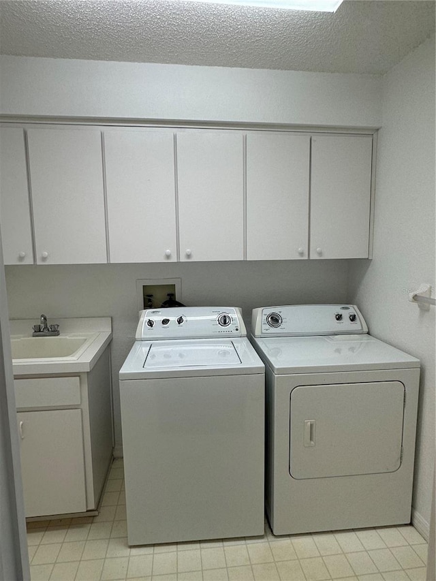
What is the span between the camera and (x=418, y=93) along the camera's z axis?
169cm

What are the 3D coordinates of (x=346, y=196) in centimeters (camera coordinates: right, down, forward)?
(78, -57, 209)

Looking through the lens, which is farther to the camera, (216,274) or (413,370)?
(216,274)

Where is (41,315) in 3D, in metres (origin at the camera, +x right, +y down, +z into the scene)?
(-1.13, 0.16, 2.20)

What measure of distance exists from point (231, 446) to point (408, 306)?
1.16m

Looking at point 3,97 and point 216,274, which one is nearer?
point 3,97

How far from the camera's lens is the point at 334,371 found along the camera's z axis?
164 cm

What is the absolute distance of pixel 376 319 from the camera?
2.13m

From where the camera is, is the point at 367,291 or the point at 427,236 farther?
the point at 367,291

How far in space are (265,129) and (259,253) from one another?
0.71 meters

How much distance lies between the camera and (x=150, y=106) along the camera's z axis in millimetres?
1854

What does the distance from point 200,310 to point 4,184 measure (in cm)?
130

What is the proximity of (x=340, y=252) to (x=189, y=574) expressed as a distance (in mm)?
1847

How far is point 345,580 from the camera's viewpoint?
4.90ft

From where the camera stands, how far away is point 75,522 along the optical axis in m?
1.83

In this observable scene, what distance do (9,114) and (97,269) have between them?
3.18 ft

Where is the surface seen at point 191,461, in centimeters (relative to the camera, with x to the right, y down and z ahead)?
(-13, 81, 162)

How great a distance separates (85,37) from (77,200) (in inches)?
30.2

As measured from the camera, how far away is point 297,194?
2.04m

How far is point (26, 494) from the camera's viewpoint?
1771mm

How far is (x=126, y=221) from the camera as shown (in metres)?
1.96
